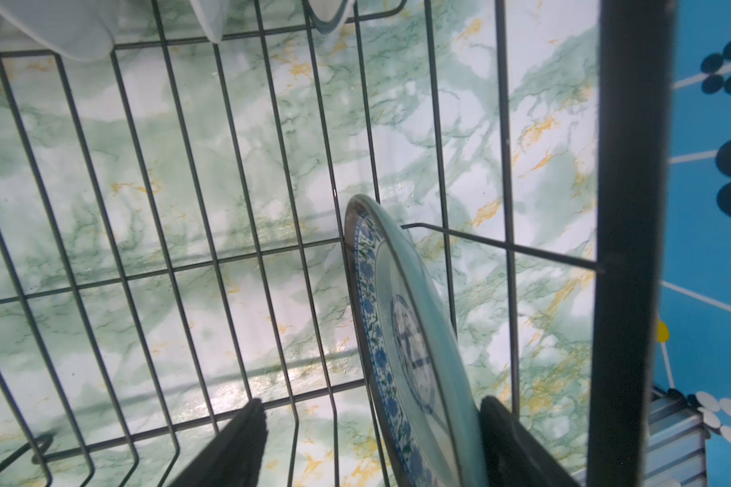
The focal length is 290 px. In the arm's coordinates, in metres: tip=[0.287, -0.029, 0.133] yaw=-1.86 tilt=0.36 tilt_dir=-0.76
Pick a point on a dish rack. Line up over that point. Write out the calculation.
Dish rack: pixel (635, 24)
Spot straight below the gripper: (338, 299)
Gap right in the picture ≈ 0.053 m
Gap up in the picture ≈ 0.100 m
Picture right, in the arm's axes = (cos(yaw), sin(yaw)) = (cos(-1.86), sin(-1.86)) = (-0.285, -0.958)
Picture up, in the arm's axes = (-sin(yaw), cos(yaw)) = (0.958, -0.285)
Move = gap right × picture right + gap up × picture up = 0.053 × (-0.285, -0.958) + 0.100 × (0.958, -0.285) = (0.081, -0.079) m
Target = tip + move = (0.287, -0.029) + (0.081, -0.079) = (0.368, -0.108) m
Distance to move = √(0.081² + (-0.079)²) = 0.113 m
Lined up before the move (within 0.02 m)? 0.113 ≥ 0.02, so no
